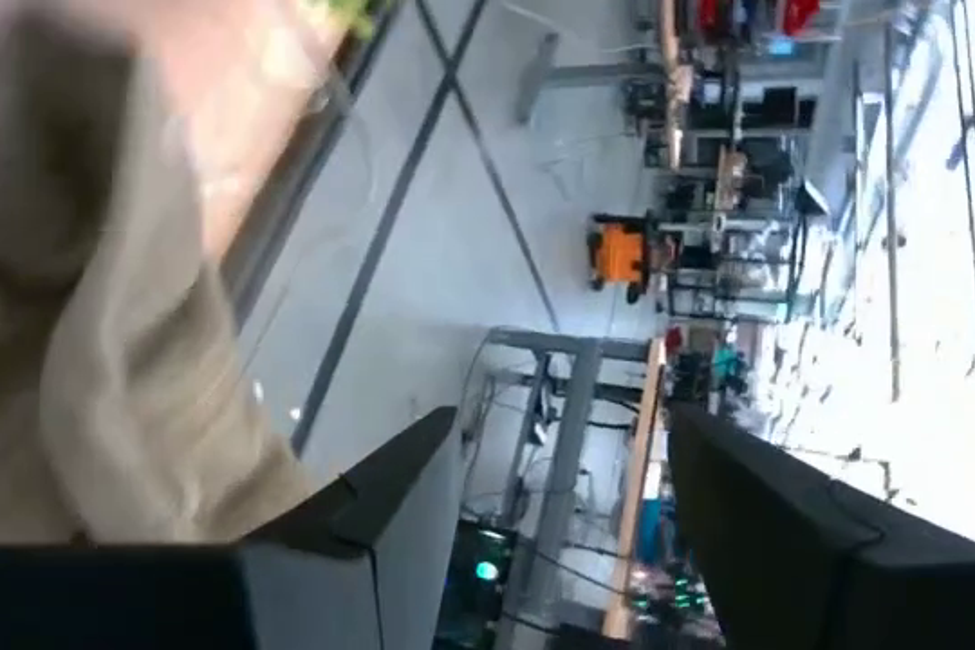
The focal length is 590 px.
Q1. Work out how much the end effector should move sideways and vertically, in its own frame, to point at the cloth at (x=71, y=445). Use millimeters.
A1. It's 181 mm to the left and 67 mm down in the gripper's frame.

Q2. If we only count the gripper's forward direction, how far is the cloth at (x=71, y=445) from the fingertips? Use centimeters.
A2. Something like 10.1 cm.

